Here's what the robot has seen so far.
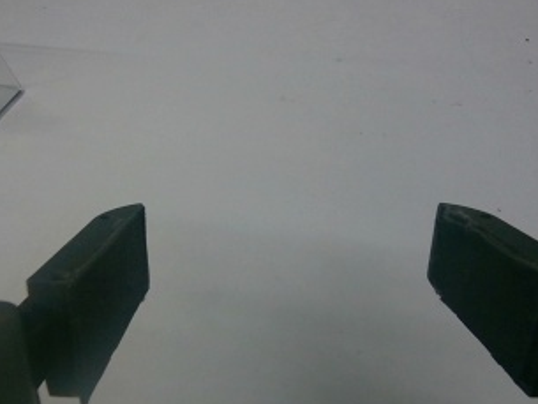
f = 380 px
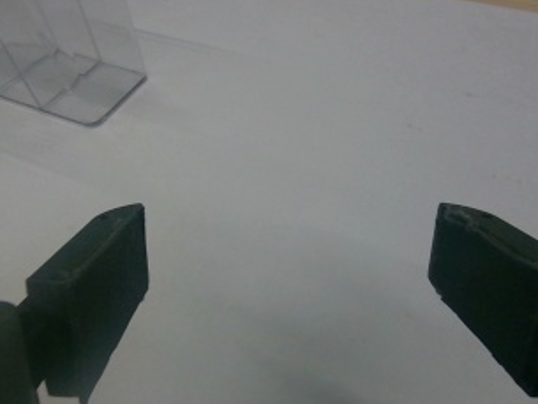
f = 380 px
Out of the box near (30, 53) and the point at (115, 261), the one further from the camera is the box near (30, 53).
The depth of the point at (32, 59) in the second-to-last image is 0.272m.
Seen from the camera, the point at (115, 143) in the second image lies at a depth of 0.221m.
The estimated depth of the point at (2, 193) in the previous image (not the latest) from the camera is 0.196m.
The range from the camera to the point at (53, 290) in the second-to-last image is 0.061m.
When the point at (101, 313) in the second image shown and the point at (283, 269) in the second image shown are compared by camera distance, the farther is the point at (283, 269) in the second image shown.
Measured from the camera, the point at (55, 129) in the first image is 0.224m away.
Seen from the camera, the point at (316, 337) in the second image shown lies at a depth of 0.153m.
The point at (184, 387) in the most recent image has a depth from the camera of 0.141m.
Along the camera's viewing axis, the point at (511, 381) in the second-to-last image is 0.135m out.
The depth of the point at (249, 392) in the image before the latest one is 0.135m.
